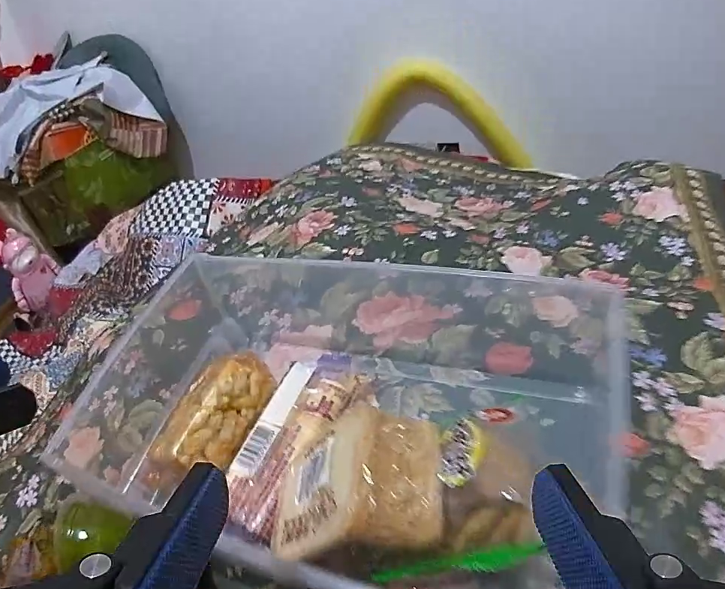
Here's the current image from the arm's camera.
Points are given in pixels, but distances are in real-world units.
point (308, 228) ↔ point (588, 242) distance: 260 mm
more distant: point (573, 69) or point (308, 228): point (573, 69)
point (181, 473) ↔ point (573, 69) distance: 1305 mm
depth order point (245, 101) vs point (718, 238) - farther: point (245, 101)
